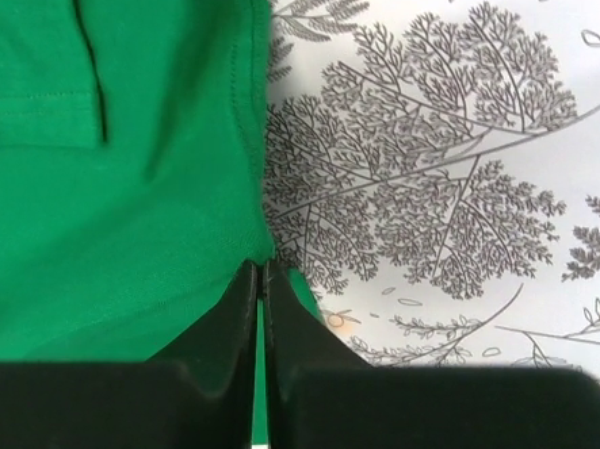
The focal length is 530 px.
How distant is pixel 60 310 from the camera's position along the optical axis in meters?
0.25

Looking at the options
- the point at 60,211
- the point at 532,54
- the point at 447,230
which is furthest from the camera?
the point at 60,211

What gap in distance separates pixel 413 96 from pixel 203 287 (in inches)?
4.42

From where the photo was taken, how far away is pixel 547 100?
0.16 metres

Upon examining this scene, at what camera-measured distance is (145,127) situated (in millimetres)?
190

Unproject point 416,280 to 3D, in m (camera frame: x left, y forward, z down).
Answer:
(-0.044, 0.209, 0.021)

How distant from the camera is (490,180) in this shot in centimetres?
18.1

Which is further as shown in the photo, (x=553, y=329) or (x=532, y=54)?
(x=553, y=329)

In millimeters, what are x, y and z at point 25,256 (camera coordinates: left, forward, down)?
(128, 241, 15)

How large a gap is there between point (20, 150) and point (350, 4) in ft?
0.47

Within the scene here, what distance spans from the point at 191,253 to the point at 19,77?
0.09 metres

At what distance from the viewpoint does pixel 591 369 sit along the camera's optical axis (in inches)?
8.40

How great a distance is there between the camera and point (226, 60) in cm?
16.5

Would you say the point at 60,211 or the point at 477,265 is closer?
the point at 477,265

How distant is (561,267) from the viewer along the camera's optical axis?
19.2cm

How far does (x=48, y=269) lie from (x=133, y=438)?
0.24 meters

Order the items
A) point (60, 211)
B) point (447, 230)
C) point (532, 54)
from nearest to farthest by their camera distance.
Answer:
point (532, 54)
point (447, 230)
point (60, 211)

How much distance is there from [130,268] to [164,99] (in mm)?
81

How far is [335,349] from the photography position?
3.43 inches

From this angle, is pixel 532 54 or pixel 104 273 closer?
pixel 532 54

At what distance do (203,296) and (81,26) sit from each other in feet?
0.38

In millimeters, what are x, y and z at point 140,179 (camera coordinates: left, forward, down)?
(62, 203, -18)

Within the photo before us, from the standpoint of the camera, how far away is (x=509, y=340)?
0.702 ft
